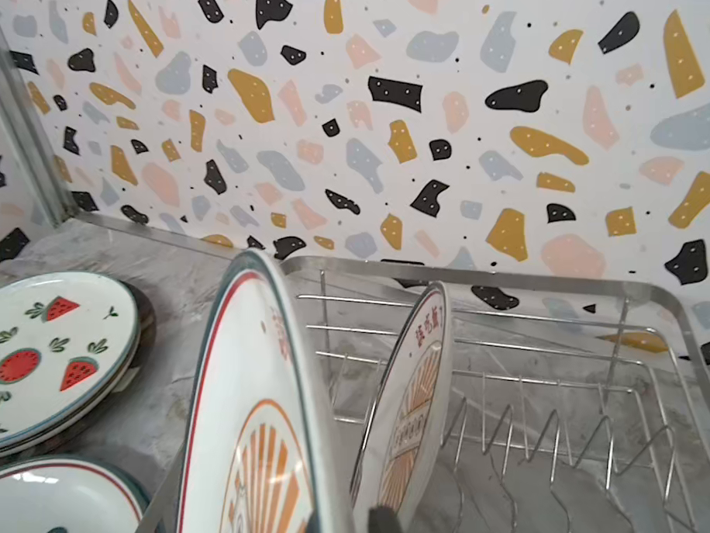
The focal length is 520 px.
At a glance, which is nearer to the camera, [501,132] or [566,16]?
[566,16]

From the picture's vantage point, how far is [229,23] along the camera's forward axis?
0.501m

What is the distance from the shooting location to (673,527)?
0.369m

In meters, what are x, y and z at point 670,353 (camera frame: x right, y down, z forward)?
(0.293, 0.074, 0.488)

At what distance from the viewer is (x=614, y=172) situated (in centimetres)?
43.4

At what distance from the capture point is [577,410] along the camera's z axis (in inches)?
17.45

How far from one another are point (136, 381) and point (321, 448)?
0.476 meters

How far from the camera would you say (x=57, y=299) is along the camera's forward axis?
1.802 ft

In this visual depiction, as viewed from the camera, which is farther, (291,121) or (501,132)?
(291,121)

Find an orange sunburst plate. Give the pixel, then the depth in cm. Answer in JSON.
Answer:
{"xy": [256, 502], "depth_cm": 15.5}

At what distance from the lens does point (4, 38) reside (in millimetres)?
635

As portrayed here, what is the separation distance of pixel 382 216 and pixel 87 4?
0.390 meters

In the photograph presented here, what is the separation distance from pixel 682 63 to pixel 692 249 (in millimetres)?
151

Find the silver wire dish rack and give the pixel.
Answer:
(667, 308)

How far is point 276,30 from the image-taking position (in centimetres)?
48.6

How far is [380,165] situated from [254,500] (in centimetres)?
40.5

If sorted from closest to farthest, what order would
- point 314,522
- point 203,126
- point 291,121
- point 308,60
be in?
point 314,522 < point 308,60 < point 291,121 < point 203,126

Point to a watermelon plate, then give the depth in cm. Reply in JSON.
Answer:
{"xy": [14, 364], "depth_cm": 48.6}

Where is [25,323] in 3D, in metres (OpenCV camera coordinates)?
(-0.332, 0.052, 0.525)

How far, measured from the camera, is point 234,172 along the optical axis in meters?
0.610
